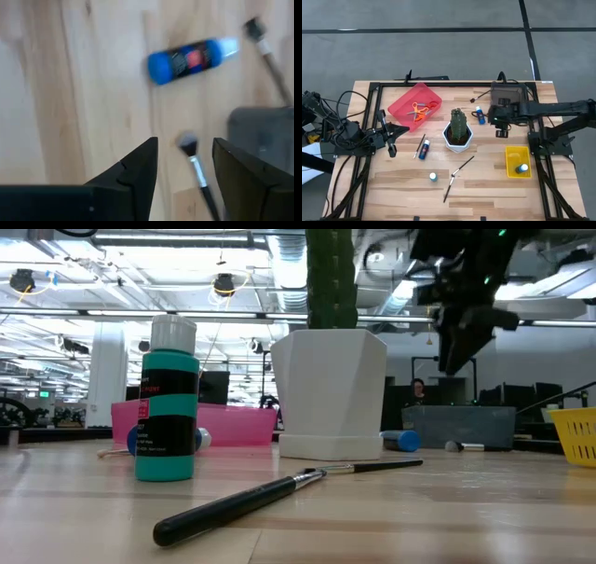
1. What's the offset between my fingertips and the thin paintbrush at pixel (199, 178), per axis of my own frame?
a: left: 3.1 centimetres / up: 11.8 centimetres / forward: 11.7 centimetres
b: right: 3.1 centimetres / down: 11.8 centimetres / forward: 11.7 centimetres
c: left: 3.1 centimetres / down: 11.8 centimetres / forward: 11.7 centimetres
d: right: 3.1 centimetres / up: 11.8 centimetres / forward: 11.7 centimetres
b: right: 3.1 centimetres / down: 11.8 centimetres / forward: 11.7 centimetres
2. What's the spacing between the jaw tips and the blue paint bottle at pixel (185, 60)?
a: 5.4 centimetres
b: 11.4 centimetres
b: 11.4 centimetres
